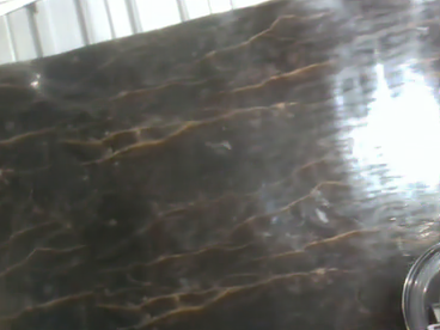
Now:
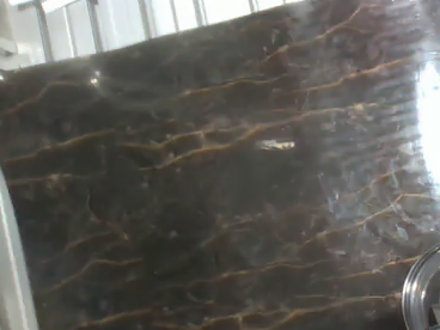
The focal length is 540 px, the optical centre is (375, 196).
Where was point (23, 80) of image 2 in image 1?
out of view
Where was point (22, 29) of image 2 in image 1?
out of view
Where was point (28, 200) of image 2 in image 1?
out of view
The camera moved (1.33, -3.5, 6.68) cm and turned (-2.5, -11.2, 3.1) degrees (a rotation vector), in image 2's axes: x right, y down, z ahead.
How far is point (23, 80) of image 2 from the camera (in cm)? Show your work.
In image 1: out of view, so can't triangulate
Estimated depth ≈ 47.2 cm
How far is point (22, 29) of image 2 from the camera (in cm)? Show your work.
In image 1: out of view, so can't triangulate
Estimated depth ≈ 47.4 cm
